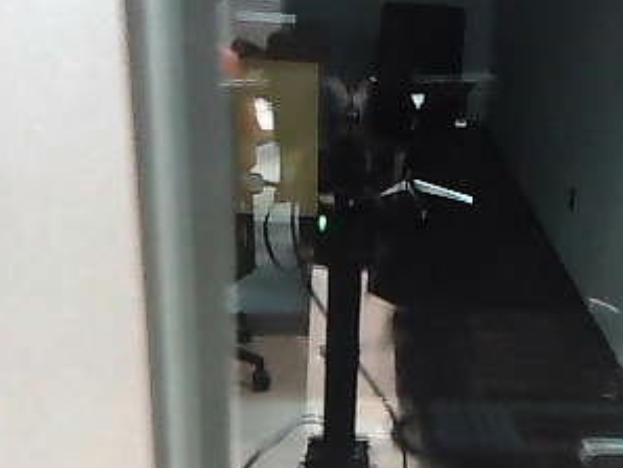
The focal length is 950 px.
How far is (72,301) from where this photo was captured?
205 mm

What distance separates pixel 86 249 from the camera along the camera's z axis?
0.663 feet

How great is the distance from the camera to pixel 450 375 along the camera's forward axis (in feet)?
4.345

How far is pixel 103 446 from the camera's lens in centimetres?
21.5

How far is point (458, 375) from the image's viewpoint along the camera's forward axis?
133.2 cm

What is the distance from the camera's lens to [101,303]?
0.206 meters

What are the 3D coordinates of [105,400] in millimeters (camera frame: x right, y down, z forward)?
(-45, 36, 212)

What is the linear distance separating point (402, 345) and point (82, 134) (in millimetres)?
1201

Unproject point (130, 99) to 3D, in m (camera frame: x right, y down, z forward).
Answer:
(-0.035, -0.026, 0.195)

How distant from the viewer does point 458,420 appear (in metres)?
1.221

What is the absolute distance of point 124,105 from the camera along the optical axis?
0.638ft

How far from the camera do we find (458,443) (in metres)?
1.167

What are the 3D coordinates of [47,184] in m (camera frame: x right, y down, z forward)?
(-0.051, -0.009, 0.198)
